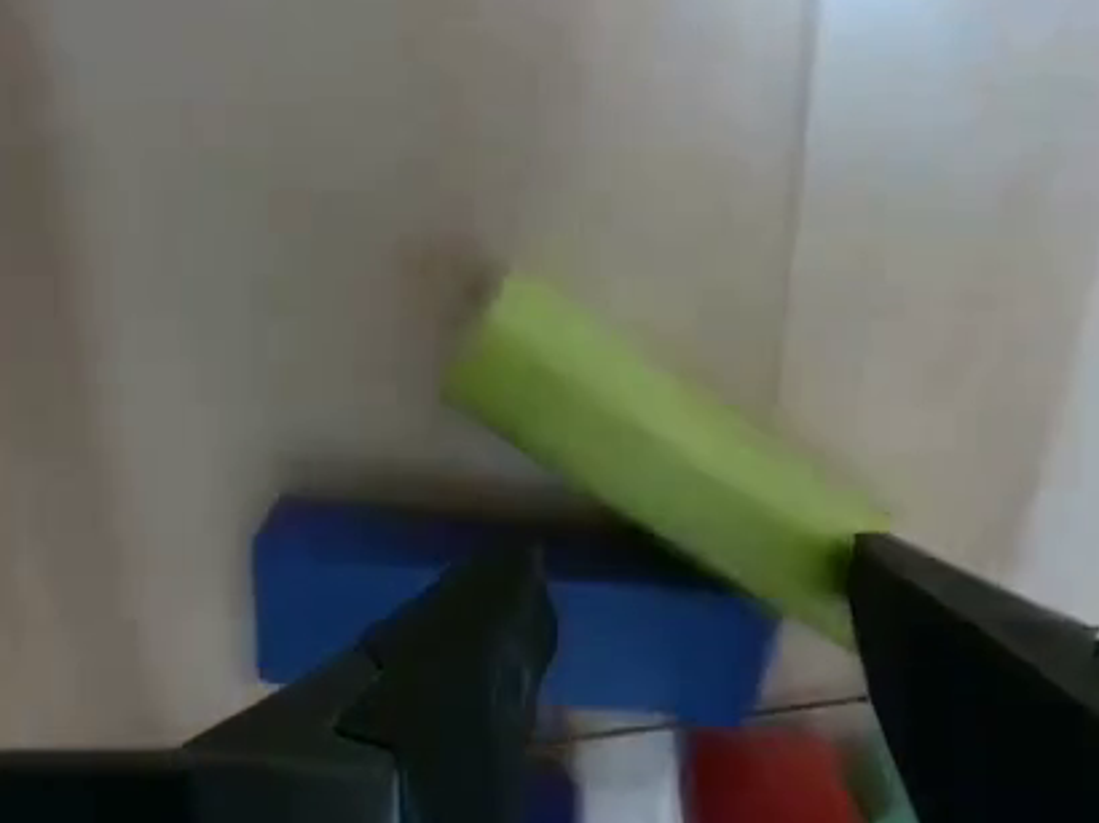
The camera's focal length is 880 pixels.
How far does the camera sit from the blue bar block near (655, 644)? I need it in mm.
127 millimetres
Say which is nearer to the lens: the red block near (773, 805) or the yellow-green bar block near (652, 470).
the yellow-green bar block
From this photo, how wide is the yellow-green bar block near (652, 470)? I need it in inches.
0.7 inches
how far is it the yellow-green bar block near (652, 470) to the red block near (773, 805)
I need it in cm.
6.7 centimetres
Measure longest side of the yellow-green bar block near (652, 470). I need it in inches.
2.2 inches
